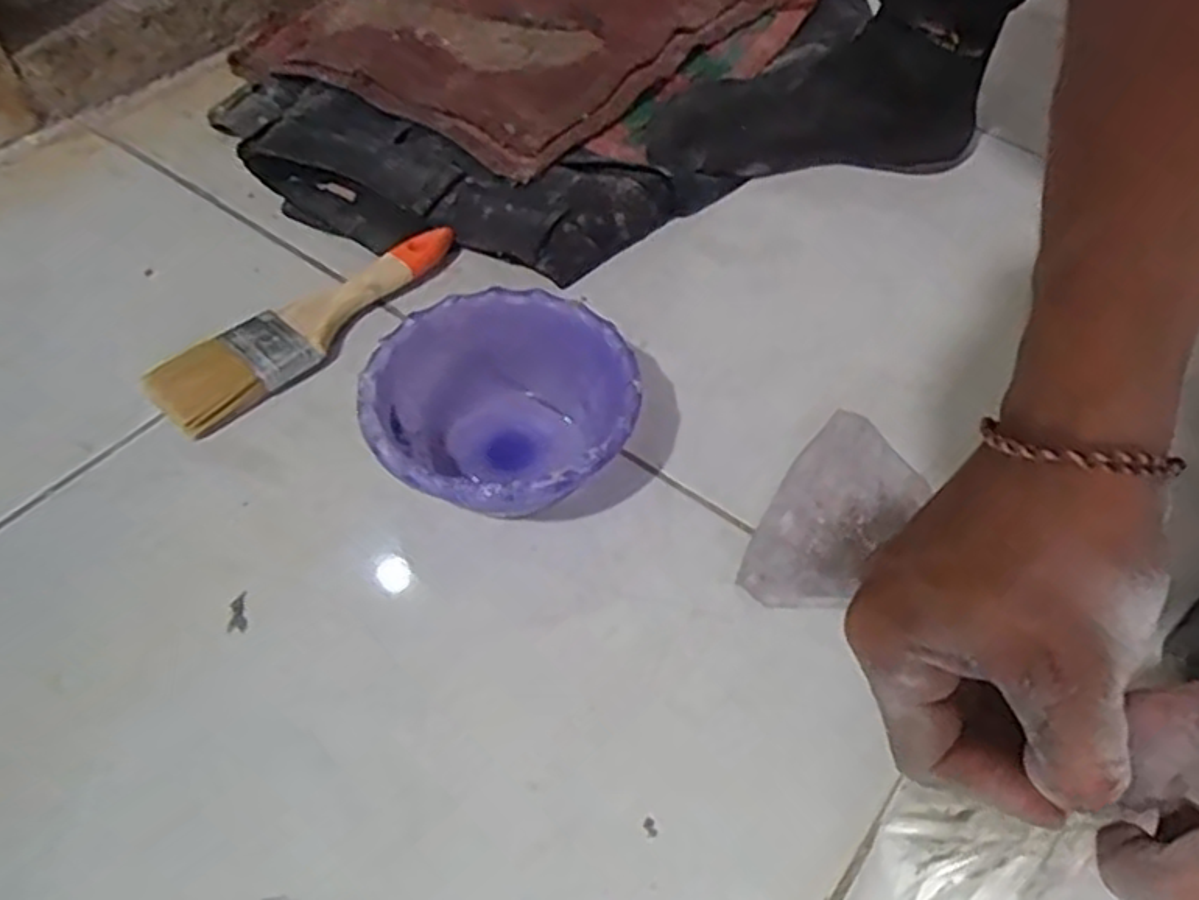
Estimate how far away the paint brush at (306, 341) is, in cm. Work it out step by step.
Opposite edges: (156, 406), (452, 240)
Real span parallel to the image plane ≈ 18.9 cm
Span in the image = sqrt((452 - 156)^2 + (406 - 240)^2) = 339 px
Focal length ≈ 940 px
Depth = focal length * real span / span in the image = 940 * 18.9 / 339 = 52.4 cm
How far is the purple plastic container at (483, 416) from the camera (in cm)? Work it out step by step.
Opposite edges: (357, 398), (642, 398)
Real span parallel to the image plane ≈ 14.1 cm
Span in the image = 642 - 357 = 285 px
Depth = focal length * real span / span in the image = 940 * 14.1 / 285 = 46.5 cm
